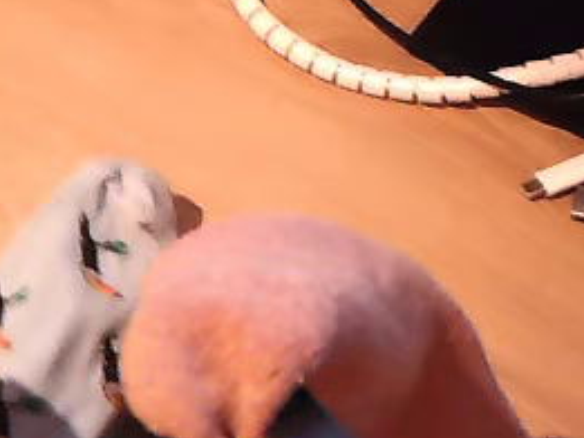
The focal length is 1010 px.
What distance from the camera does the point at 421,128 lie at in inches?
16.58

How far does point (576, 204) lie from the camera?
1.299ft

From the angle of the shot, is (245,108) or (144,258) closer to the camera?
(144,258)

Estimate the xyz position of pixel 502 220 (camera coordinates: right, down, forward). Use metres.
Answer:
(0.080, 0.000, 0.398)

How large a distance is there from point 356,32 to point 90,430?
0.685ft

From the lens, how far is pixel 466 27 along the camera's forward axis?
1.429 feet

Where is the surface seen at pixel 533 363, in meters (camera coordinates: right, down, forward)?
(0.085, 0.051, 0.369)

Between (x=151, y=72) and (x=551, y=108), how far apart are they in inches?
6.62

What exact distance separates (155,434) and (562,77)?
334mm

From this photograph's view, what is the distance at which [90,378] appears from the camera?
1.134 feet

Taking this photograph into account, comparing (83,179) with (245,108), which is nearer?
(83,179)

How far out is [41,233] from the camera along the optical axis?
1.157 feet

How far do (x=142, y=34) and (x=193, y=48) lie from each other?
0.083 ft

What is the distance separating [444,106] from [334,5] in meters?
0.072

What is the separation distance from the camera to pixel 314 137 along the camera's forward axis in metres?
0.419

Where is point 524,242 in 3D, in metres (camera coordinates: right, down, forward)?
(0.088, 0.009, 0.393)

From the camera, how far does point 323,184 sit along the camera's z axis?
0.408m

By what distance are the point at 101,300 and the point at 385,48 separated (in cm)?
17.6

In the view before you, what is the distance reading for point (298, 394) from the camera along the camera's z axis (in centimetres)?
11.5

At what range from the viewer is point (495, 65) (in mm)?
422
